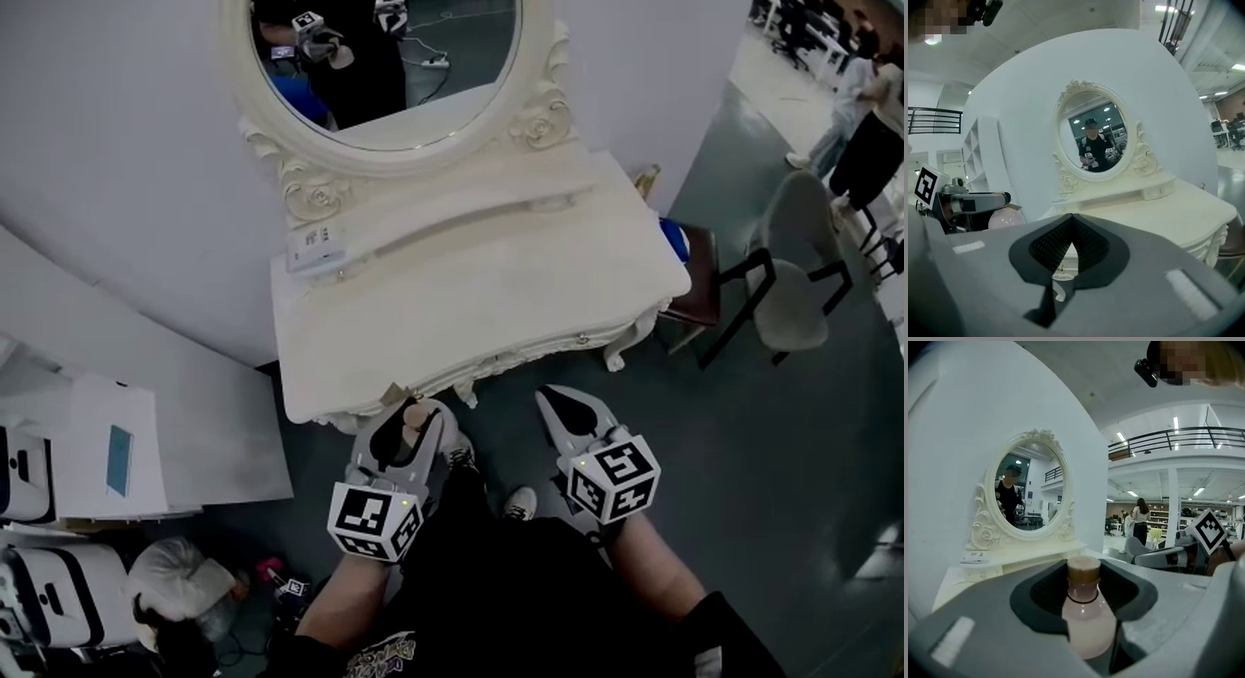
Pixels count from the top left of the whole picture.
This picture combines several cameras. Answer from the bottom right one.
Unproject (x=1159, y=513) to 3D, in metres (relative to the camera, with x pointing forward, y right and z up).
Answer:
(4.268, 4.326, -0.173)

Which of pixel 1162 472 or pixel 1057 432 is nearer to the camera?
pixel 1057 432

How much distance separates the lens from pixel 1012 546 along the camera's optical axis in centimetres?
47.4

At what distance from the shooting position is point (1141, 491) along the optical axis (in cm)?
396.2

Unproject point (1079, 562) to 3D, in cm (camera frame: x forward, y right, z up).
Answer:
(8.8, 0.3, -5.1)

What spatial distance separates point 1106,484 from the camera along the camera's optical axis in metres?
1.214

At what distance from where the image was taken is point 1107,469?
4.027 feet

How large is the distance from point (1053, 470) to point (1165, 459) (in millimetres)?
2856

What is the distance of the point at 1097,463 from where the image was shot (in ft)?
3.429

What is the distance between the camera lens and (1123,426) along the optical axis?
3.164 metres

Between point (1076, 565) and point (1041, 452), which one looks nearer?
point (1076, 565)

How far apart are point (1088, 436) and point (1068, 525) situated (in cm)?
93.8

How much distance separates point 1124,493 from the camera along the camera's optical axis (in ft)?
13.971

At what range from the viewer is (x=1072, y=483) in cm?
74.1

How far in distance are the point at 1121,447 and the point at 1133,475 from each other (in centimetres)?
107.6

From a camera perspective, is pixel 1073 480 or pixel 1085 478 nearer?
pixel 1073 480

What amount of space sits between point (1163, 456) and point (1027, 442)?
2950 mm

